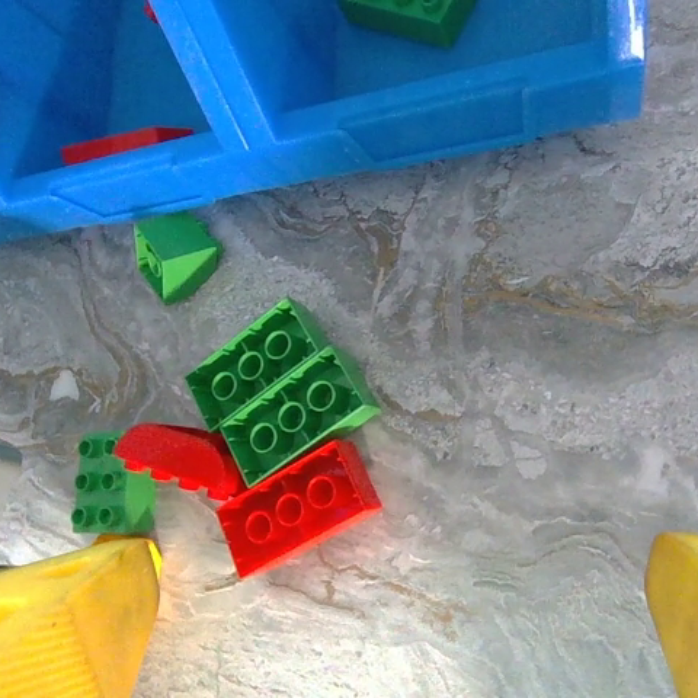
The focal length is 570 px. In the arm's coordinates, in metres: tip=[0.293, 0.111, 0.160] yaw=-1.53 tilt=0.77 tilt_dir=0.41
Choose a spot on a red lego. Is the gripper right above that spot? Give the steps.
Red lego: pixel (322, 495)
Where the gripper would land: (523, 528)
Error right in the picture ~ -0.078 m
Error up in the picture ~ 0.014 m
Picture right, in the arm's axes = (cos(yaw), sin(yaw)) = (cos(-1.53), sin(-1.53)) = (0.041, -0.999)
Picture up, in the arm's axes = (-sin(yaw), cos(yaw)) = (0.999, 0.041)
Move = error right * picture right + error up * picture up = -0.078 * (0.041, -0.999) + 0.014 * (0.999, 0.041) = (0.011, 0.078) m
Target = tip + move = (0.293, 0.111) + (0.011, 0.078) = (0.304, 0.189) m
Distance to move = sqrt(0.011**2 + 0.078**2) = 0.079 m
Lined up (within 0.02 m)? 0.079 >= 0.02, so no
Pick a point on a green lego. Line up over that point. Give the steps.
Green lego: pixel (176, 247)
Where the gripper would land: (523, 528)
Error right in the picture ~ -0.154 m
Error up in the picture ~ 0.133 m
Picture right, in the arm's axes = (cos(yaw), sin(yaw)) = (cos(-1.53), sin(-1.53)) = (0.041, -0.999)
Picture up, in the arm's axes = (-sin(yaw), cos(yaw)) = (0.999, 0.041)
Move = error right * picture right + error up * picture up = -0.154 * (0.041, -0.999) + 0.133 * (0.999, 0.041) = (0.127, 0.159) m
Target = tip + move = (0.293, 0.111) + (0.127, 0.159) = (0.420, 0.270) m
Distance to move = sqrt(0.127**2 + 0.159**2) = 0.203 m
Lined up to begin with (within 0.02 m)? 0.203 >= 0.02, so no
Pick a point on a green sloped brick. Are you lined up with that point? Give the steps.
Green sloped brick: pixel (325, 400)
Where the gripper would land: (523, 528)
Error right in the picture ~ -0.079 m
Error up in the picture ~ 0.054 m
Picture right, in the arm's axes = (cos(yaw), sin(yaw)) = (cos(-1.53), sin(-1.53)) = (0.041, -0.999)
Picture up, in the arm's axes = (-sin(yaw), cos(yaw)) = (0.999, 0.041)
Move = error right * picture right + error up * picture up = -0.079 * (0.041, -0.999) + 0.054 * (0.999, 0.041) = (0.051, 0.081) m
Target = tip + move = (0.293, 0.111) + (0.051, 0.081) = (0.344, 0.192) m
Distance to move = sqrt(0.051**2 + 0.081**2) = 0.096 m
Lined up (within 0.02 m)? 0.096 >= 0.02, so no
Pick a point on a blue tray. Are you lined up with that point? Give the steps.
Blue tray: pixel (288, 93)
Where the gripper would land: (523, 528)
Error right in the picture ~ -0.078 m
Error up in the picture ~ 0.180 m
Picture right, in the arm's axes = (cos(yaw), sin(yaw)) = (cos(-1.53), sin(-1.53)) = (0.041, -0.999)
Picture up, in the arm's axes = (-sin(yaw), cos(yaw)) = (0.999, 0.041)
Move = error right * picture right + error up * picture up = -0.078 * (0.041, -0.999) + 0.180 * (0.999, 0.041) = (0.177, 0.085) m
Target = tip + move = (0.293, 0.111) + (0.177, 0.085) = (0.470, 0.196) m
Distance to move = sqrt(0.177**2 + 0.085**2) = 0.196 m
Lined up (within 0.02 m)? 0.196 >= 0.02, so no
